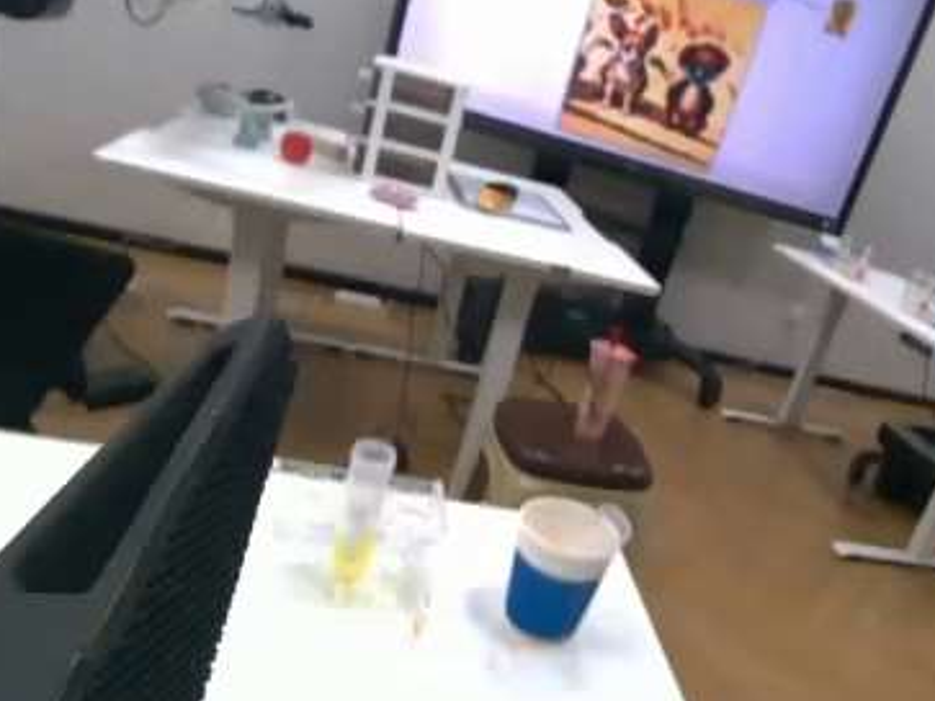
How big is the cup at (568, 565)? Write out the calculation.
Physical size ≈ 10.1 cm
Edge pixels: (556, 639), (578, 505)
Size in pixels = √((578 − 556)² + (639 − 505)²) = 136 px
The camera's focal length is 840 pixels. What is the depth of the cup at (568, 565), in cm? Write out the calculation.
Distance = focal length × physical size ÷ size in pixels = 840 × 10.1 ÷ 136 = 62.4 cm
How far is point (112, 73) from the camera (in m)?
3.041
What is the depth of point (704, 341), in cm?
393.1
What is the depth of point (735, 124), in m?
3.170
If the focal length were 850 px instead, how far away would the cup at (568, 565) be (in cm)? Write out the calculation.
Distance = focal length × physical size ÷ size in pixels = 850 × 10.1 ÷ 136 = 63.1 cm
